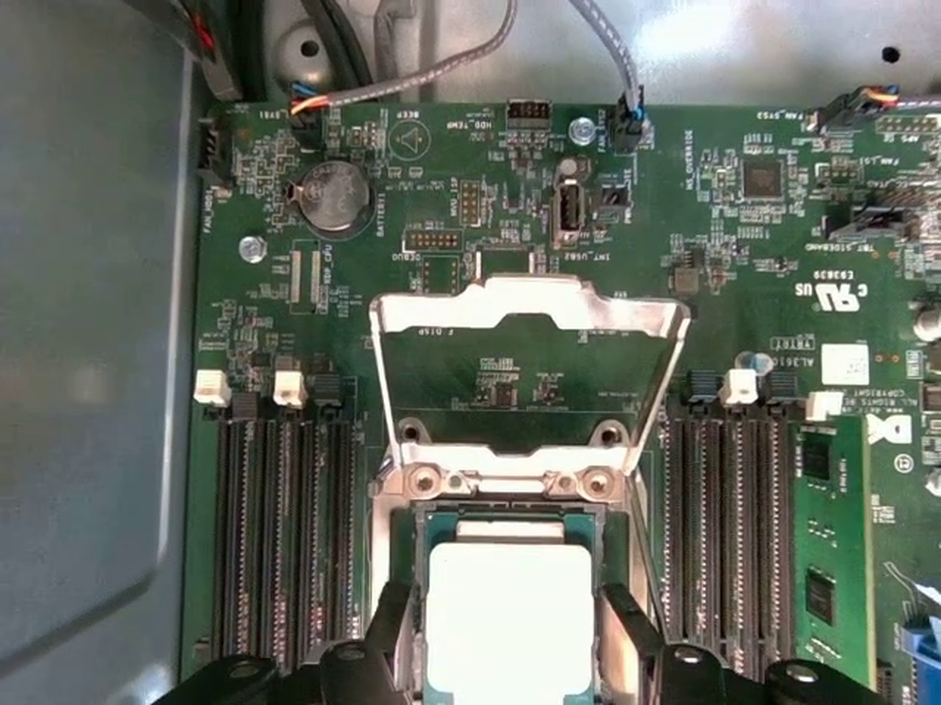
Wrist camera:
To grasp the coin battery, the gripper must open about 0.8 inches.
